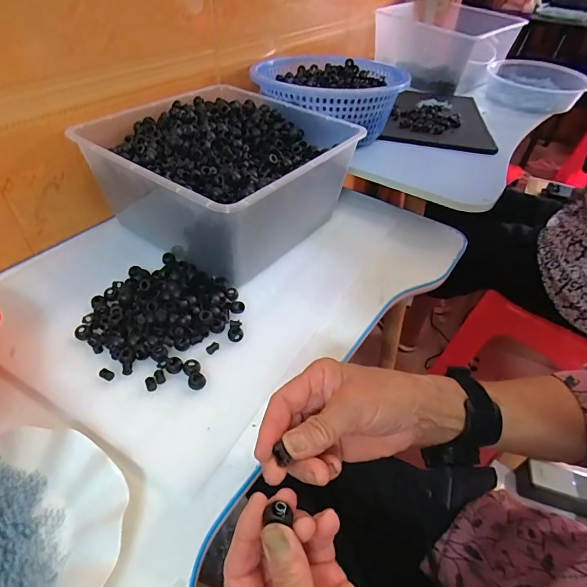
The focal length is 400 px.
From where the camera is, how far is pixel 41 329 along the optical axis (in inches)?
18.00

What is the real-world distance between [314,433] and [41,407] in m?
0.295

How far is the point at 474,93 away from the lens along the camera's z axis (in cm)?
105.7

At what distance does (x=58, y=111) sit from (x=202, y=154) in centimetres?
20.0

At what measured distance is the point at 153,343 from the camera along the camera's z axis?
434 millimetres

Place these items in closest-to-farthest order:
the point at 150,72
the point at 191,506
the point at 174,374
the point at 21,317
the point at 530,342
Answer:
1. the point at 191,506
2. the point at 174,374
3. the point at 21,317
4. the point at 150,72
5. the point at 530,342

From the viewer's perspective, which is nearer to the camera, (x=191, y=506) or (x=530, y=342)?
(x=191, y=506)

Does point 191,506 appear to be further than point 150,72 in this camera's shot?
No

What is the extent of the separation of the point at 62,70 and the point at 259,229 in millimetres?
329

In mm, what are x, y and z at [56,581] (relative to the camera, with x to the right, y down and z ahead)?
(-172, 208, 287)

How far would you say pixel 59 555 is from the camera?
30.0cm

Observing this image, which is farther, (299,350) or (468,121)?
(468,121)

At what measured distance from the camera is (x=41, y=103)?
0.499 m

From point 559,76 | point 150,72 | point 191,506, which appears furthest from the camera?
point 559,76

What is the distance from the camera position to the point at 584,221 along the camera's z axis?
703mm

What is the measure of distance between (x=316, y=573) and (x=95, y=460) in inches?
8.22

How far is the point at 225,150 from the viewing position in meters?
0.539

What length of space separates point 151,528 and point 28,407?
0.600 ft

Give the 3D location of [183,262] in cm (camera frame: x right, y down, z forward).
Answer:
(-15.1, -4.3, 54.5)

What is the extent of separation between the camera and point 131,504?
1.091ft

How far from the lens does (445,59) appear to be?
1109mm

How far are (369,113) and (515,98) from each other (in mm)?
548

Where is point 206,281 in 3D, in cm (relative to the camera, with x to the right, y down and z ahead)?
(-11.2, -1.5, 51.3)
